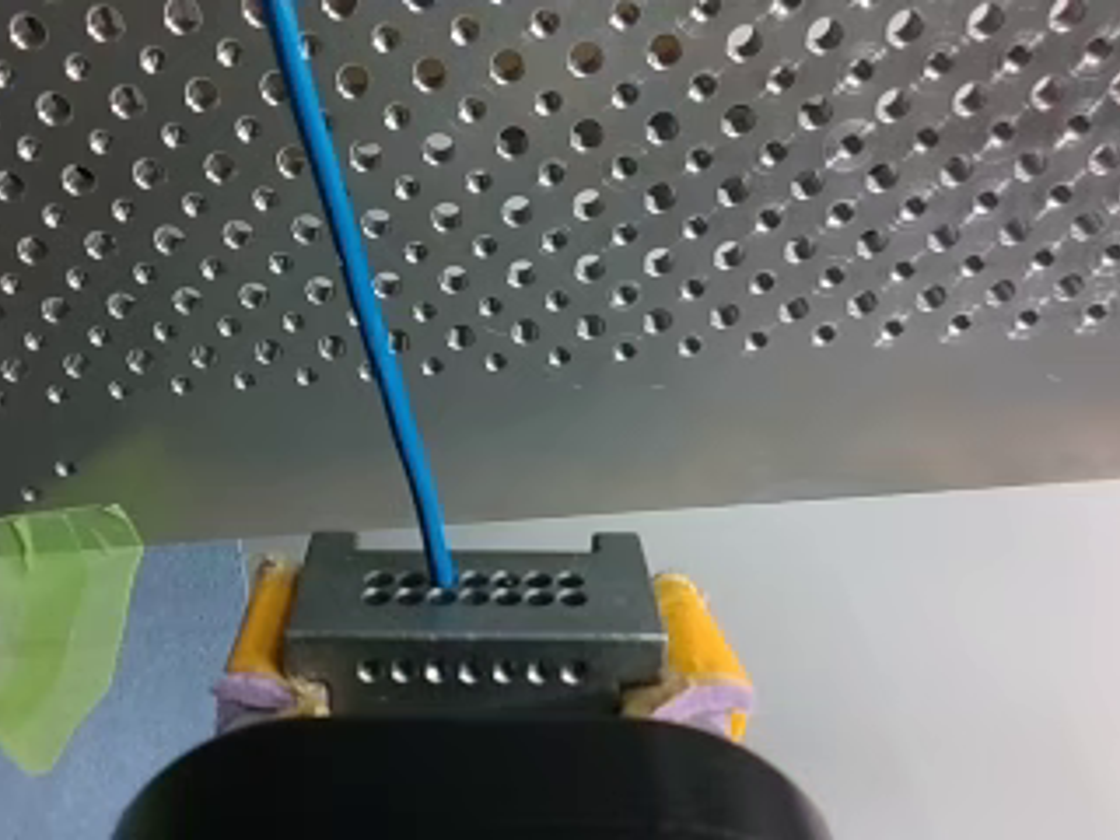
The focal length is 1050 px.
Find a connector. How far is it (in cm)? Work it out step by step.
Pixel: (470, 617)
Edges: (285, 623), (659, 623)
Span in the image = 659 − 285 = 374 px
True span ≈ 4.1 cm
Depth = focal length × true span / span in the image = 1050 × 4.1 / 374 = 11.5 cm
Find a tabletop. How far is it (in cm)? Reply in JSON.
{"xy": [946, 628], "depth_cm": 58.5}
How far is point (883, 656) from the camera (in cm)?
59.8
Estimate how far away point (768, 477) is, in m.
0.356
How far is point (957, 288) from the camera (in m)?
0.310
